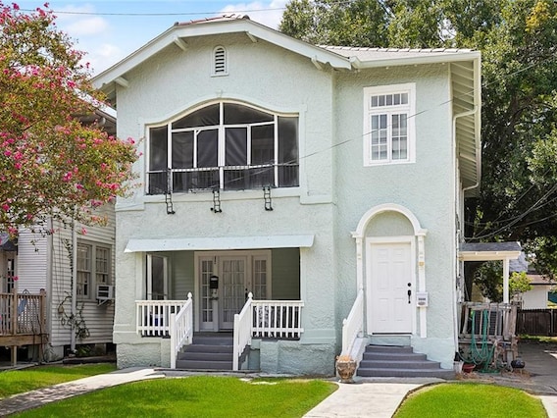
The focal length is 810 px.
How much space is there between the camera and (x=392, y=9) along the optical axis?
1314 inches

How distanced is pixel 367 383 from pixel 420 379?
1.26m

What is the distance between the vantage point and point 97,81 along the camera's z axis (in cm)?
1870

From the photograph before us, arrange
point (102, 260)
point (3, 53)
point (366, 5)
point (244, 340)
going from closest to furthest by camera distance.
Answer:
point (3, 53) < point (244, 340) < point (102, 260) < point (366, 5)

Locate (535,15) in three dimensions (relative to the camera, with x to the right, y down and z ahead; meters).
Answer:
(8.40, -6.32, 26.32)

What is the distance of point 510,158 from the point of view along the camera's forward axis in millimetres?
27032

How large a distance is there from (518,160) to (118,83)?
1371 cm

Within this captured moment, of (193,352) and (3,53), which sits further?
(193,352)

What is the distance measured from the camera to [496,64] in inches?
1051

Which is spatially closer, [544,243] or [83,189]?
[83,189]

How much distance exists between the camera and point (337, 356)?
55.2ft

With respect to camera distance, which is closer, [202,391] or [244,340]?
[202,391]

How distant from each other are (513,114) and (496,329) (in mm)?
12695

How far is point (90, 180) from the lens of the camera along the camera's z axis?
13.2m

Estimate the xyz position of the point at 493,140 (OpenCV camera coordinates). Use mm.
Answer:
(7810, -2473, 29297)

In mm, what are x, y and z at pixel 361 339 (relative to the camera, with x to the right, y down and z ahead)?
(1723, 2701, 16802)

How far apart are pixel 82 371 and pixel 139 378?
2.23 meters

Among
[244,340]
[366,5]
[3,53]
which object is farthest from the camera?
[366,5]

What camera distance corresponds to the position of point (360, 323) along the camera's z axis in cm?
1699

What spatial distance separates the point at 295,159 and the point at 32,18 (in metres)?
6.95

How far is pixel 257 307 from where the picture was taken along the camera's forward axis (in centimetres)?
1769

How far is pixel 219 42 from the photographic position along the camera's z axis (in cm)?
1851

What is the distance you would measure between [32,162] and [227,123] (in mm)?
6617
